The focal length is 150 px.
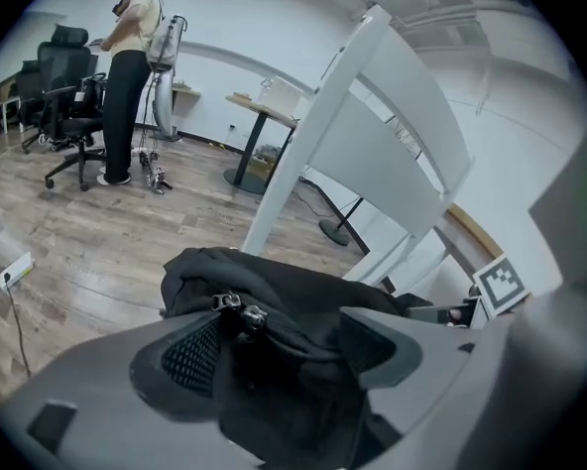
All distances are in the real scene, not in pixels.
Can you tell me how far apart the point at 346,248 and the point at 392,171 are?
1.496m

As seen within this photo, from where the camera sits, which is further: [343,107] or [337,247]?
[337,247]

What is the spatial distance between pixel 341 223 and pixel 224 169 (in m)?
1.541

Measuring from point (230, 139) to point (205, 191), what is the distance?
68.32 inches

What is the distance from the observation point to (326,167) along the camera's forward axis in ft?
0.567

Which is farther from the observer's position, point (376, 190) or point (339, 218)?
point (339, 218)

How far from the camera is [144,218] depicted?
2.070ft

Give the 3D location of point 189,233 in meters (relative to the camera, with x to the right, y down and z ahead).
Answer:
(-0.595, -0.009, 0.748)

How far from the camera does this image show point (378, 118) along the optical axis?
0.474 ft

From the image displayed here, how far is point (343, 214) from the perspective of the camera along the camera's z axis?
2.260 m

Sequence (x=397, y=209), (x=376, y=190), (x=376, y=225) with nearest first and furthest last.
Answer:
(x=376, y=190)
(x=397, y=209)
(x=376, y=225)

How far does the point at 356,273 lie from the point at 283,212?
3.587 feet

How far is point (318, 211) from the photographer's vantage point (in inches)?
81.06

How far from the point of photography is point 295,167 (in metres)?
0.162

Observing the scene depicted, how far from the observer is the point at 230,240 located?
34.26 inches

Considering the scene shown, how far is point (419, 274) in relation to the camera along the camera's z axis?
97.4cm

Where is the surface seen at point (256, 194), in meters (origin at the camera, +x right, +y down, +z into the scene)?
(-0.381, -0.417, 1.482)

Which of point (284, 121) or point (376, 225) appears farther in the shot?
point (376, 225)

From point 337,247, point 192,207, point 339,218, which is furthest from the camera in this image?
point 339,218

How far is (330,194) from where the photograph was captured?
8.605 ft

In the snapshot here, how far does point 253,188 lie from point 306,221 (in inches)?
26.83

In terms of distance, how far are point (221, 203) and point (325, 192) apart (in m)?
2.126

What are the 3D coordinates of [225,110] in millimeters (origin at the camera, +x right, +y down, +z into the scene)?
(-1065, -2025, 1856)
